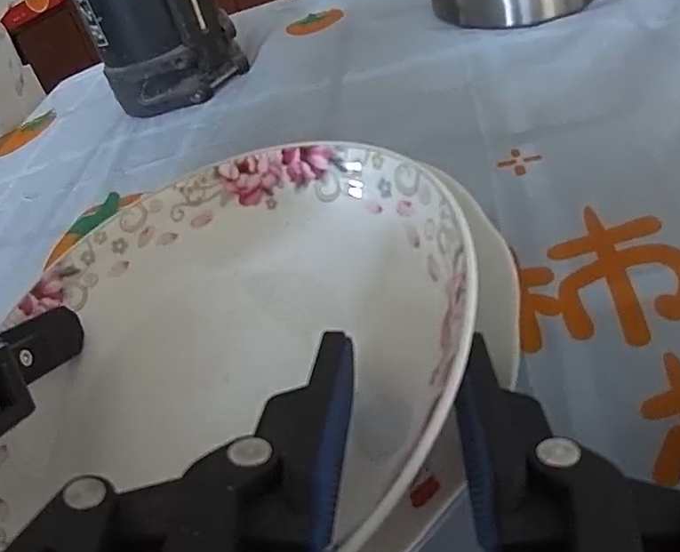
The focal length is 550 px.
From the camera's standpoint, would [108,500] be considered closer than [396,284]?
Yes

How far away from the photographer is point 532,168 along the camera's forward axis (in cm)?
22.4

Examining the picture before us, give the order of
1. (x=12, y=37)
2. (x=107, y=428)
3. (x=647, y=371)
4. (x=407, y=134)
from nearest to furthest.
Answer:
(x=647, y=371)
(x=107, y=428)
(x=407, y=134)
(x=12, y=37)

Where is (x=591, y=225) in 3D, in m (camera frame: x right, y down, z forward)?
(0.096, -0.018, 0.192)

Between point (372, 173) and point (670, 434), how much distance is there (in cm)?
11.9

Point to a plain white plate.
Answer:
[496, 280]

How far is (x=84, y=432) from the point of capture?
16.7cm

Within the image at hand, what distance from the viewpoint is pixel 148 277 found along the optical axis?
0.204m

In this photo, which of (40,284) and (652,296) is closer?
(652,296)

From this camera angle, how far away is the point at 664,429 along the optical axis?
0.132 m

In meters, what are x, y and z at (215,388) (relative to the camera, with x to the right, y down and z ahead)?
(-0.041, 0.038, 0.175)

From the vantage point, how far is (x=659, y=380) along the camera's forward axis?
0.142 metres

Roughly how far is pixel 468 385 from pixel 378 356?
0.173 feet

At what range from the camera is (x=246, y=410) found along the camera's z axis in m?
0.166

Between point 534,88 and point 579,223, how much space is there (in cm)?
10.9

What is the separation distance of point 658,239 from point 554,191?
0.166 ft

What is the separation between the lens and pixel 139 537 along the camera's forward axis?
0.070 meters

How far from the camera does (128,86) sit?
0.391 metres
